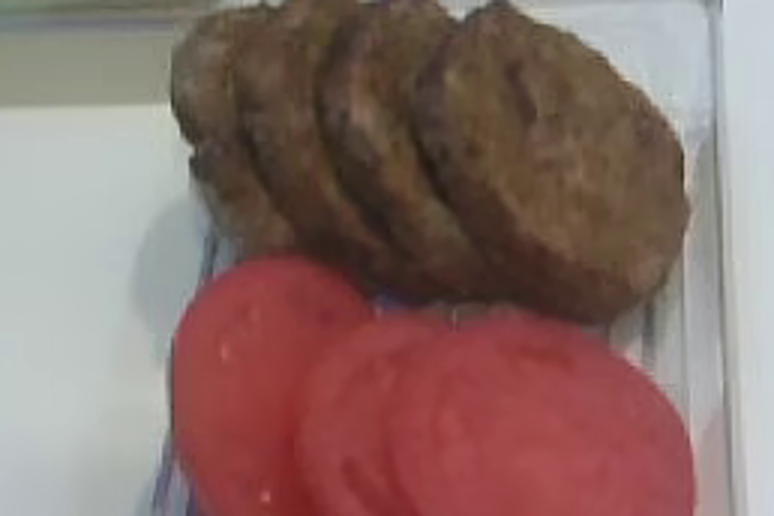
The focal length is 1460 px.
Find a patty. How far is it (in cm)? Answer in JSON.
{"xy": [556, 163], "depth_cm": 39.1}
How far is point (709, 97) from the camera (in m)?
0.442
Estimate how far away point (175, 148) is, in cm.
47.0
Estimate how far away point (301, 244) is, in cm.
38.2
